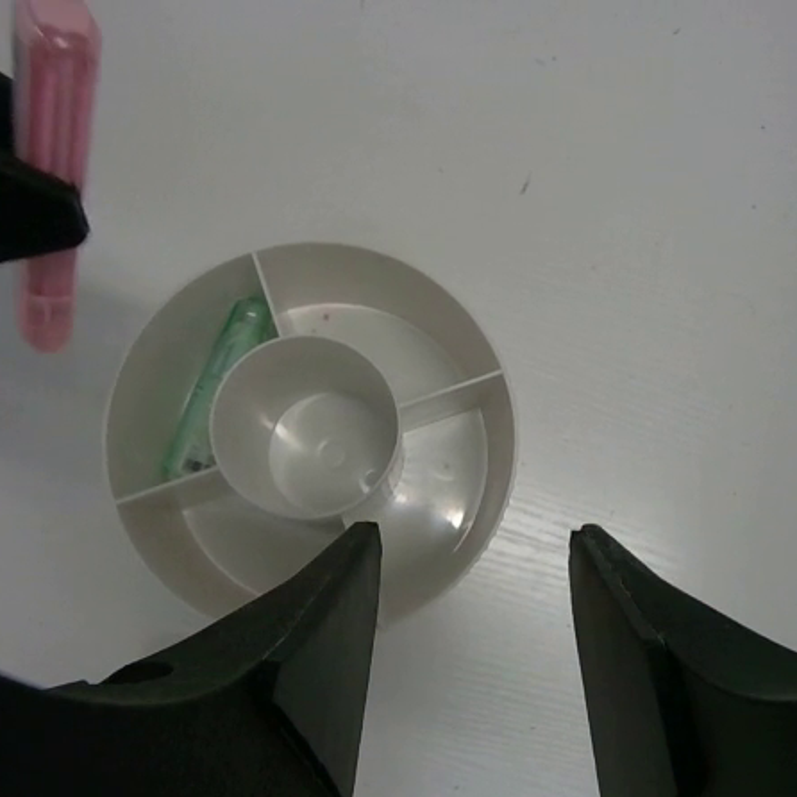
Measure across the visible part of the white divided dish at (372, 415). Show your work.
Physical size ~ 14.6 cm
Edges: (108, 424), (515, 437)
Size in the image = sqrt((515 - 108)**2 + (437 - 424)**2) = 407 px
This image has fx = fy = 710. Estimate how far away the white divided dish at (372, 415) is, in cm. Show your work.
Depth = focal length * physical size / size in the image = 710 * 14.6 / 407 = 25.5 cm
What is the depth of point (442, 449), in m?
0.326
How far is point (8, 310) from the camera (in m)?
0.335
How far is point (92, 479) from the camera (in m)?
0.330
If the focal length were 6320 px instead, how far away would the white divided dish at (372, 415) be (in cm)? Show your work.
Depth = focal length * physical size / size in the image = 6320 * 14.6 / 407 = 226.7 cm
